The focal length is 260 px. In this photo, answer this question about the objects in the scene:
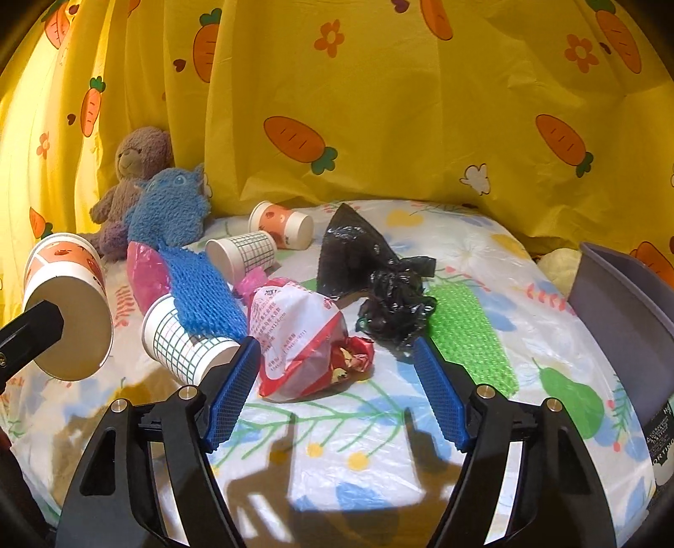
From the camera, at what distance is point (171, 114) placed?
403mm

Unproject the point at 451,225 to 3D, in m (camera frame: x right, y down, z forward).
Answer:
(0.186, -0.080, 0.379)

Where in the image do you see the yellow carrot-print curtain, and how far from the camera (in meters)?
(379, 106), 0.360 meters

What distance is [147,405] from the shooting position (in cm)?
6.5

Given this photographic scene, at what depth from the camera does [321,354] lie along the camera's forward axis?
6.16 inches

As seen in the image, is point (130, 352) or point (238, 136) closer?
point (130, 352)

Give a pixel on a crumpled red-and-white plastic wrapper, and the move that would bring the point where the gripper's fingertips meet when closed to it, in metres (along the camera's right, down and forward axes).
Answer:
(299,337), offset (-0.023, 0.001, 0.026)

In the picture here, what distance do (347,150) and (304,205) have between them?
5.69 inches

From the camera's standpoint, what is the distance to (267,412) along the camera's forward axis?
16.7cm

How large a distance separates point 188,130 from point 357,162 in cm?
37.7

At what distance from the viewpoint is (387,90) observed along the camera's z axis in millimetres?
333

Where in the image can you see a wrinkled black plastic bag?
[370,270]

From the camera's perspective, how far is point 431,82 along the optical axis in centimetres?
28.7

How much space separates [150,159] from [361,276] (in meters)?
0.591

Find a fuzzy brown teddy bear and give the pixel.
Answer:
(135, 177)

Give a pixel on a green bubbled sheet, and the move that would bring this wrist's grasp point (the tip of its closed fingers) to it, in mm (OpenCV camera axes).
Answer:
(472, 337), offset (106, 12, 49)

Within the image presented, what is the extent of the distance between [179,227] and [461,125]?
52.0cm

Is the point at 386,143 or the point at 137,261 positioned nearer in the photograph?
the point at 137,261

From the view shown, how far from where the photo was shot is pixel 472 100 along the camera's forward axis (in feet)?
1.003

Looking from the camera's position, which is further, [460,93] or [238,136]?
[238,136]

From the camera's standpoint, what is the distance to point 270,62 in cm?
37.0

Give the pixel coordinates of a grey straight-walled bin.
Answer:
(623, 308)

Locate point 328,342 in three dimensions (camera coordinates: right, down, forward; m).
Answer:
(-0.004, 0.042, 0.158)
